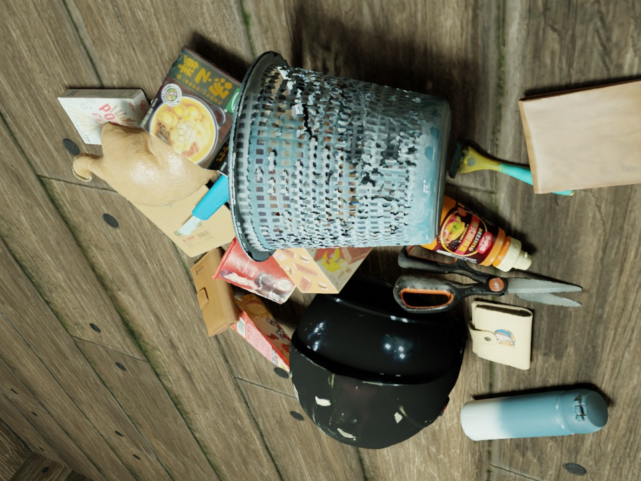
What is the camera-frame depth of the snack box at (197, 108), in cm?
75.2
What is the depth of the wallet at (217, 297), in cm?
105.8
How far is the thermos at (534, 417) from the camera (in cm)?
92.0
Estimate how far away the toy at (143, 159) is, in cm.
84.7
